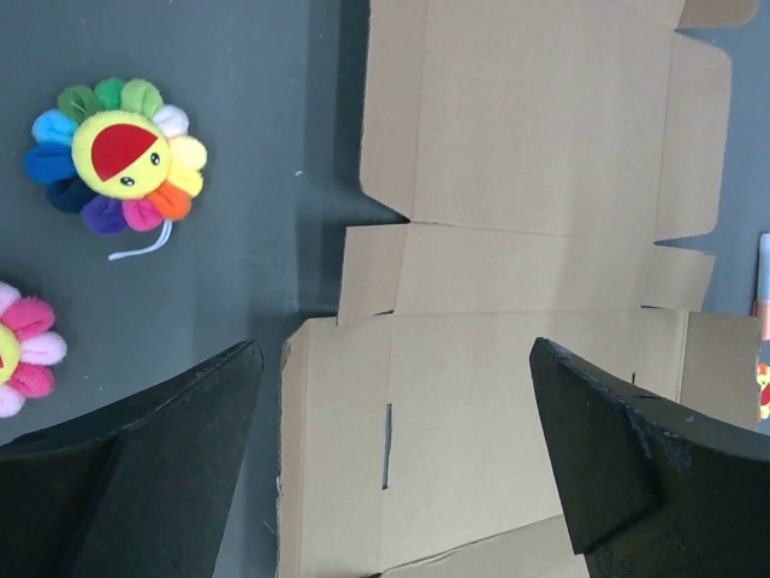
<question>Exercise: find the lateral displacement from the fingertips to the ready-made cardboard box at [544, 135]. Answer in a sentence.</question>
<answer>The arm's lateral step to align the jaws with the ready-made cardboard box at [544, 135] is 11.2 cm to the right.</answer>
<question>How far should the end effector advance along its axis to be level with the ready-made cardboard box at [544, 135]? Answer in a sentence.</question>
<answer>The remaining forward travel before the fingers are even with the ready-made cardboard box at [544, 135] is 23.4 cm.</answer>
